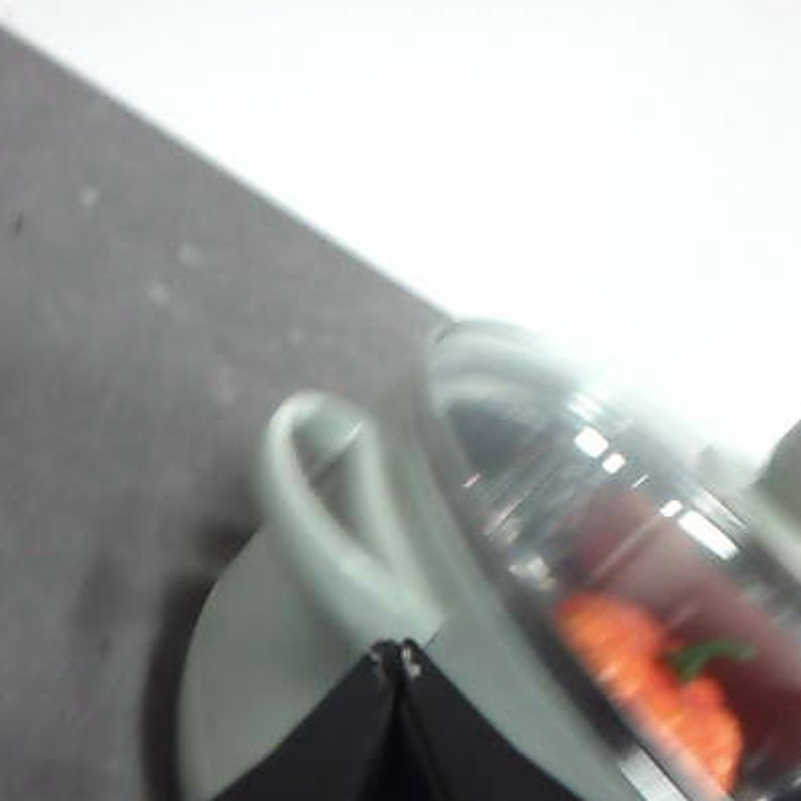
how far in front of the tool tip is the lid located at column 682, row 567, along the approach 0.189 m
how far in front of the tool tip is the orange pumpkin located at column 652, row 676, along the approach 0.149 m
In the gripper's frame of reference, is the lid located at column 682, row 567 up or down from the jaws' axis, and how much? 0.074 m down
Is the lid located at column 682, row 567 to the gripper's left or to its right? Right
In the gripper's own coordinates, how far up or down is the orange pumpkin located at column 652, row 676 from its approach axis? 0.095 m down
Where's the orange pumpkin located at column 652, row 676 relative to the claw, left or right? Right
